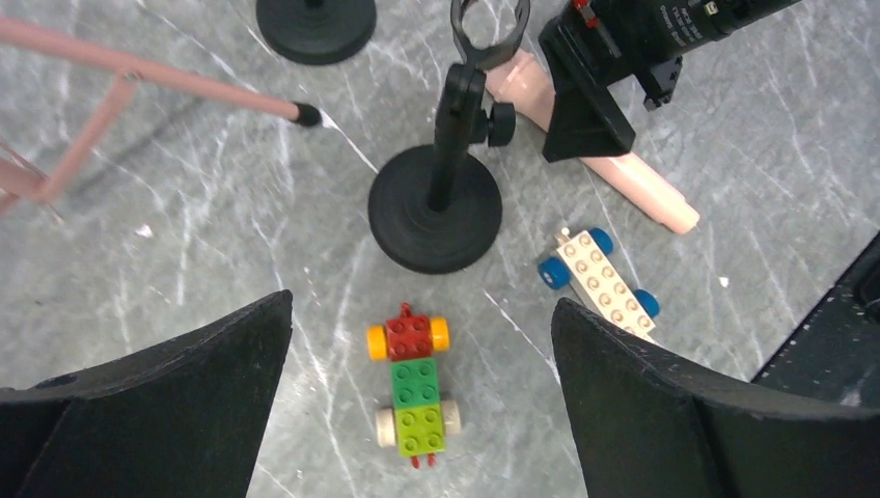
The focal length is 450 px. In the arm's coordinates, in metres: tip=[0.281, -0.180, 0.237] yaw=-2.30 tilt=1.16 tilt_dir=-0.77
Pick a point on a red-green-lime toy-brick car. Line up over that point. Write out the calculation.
Red-green-lime toy-brick car: pixel (416, 424)
Where the gripper would land: (405, 344)
Error right in the picture ≈ 0.009 m
Error up in the picture ≈ -0.055 m
Picture right, in the arm's axes = (cos(yaw), sin(yaw)) = (cos(-2.30), sin(-2.30)) = (-0.666, -0.746)
Picture up, in the arm's axes = (-sin(yaw), cos(yaw)) = (0.746, -0.666)
Move = error right * picture right + error up * picture up = 0.009 * (-0.666, -0.746) + (-0.055) * (0.746, -0.666) = (-0.047, 0.030) m
Target = tip + move = (0.281, -0.180) + (-0.047, 0.030) = (0.234, -0.150) m
Distance to move = sqrt((-0.047)^2 + 0.030^2) = 0.056 m
Already lined up (within 0.02 m)? 0.056 >= 0.02, so no
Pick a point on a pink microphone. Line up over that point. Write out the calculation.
Pink microphone: pixel (518, 80)
Where the gripper would land: (405, 344)
Error right in the picture ≈ 0.088 m
Error up in the picture ≈ 0.221 m
Picture right, in the arm's axes = (cos(yaw), sin(yaw)) = (cos(-2.30), sin(-2.30)) = (-0.666, -0.746)
Picture up, in the arm's axes = (-sin(yaw), cos(yaw)) = (0.746, -0.666)
Move = error right * picture right + error up * picture up = 0.088 * (-0.666, -0.746) + 0.221 * (0.746, -0.666) = (0.106, -0.213) m
Target = tip + move = (0.281, -0.180) + (0.106, -0.213) = (0.387, -0.393) m
Distance to move = sqrt(0.106^2 + (-0.213)^2) = 0.238 m
Already lined up (within 0.02 m)? 0.238 >= 0.02, so no
